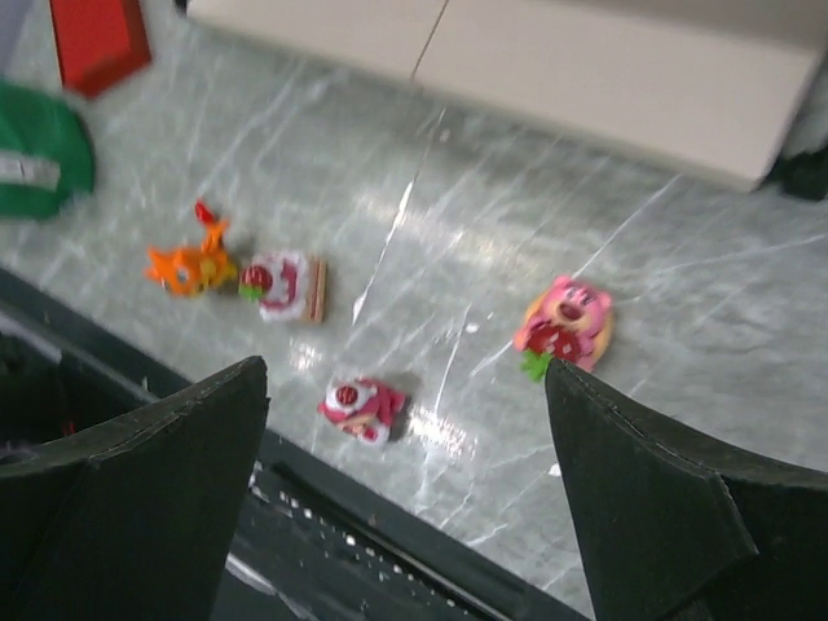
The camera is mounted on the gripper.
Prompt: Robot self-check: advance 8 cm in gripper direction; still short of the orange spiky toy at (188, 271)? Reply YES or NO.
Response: YES

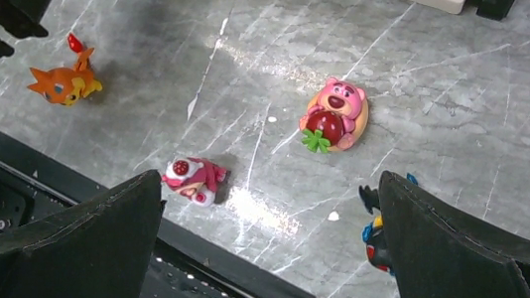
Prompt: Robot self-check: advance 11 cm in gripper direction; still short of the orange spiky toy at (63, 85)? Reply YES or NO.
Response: YES

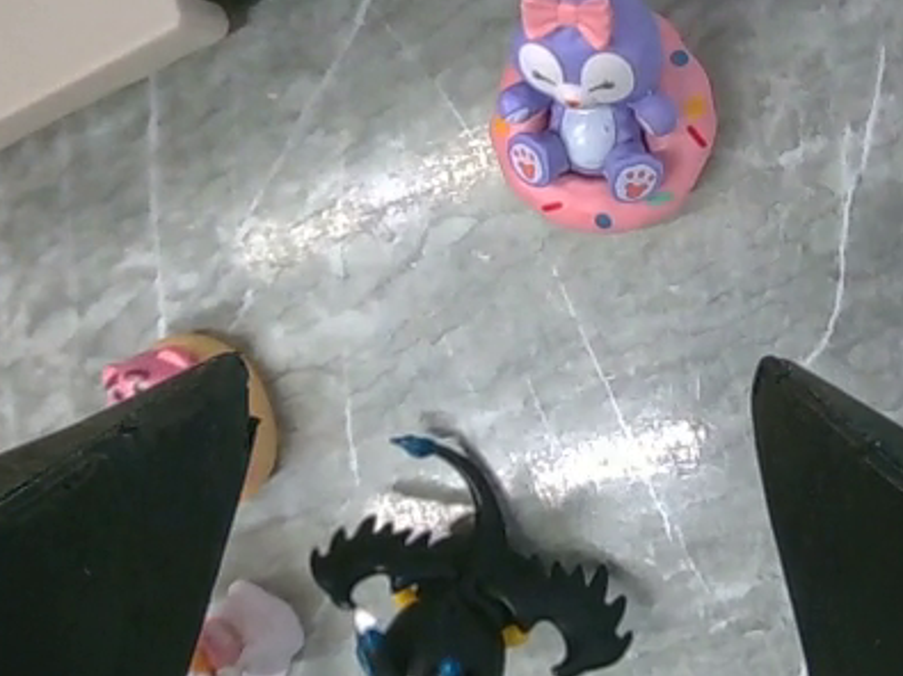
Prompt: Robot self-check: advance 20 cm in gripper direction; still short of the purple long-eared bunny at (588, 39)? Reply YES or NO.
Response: NO

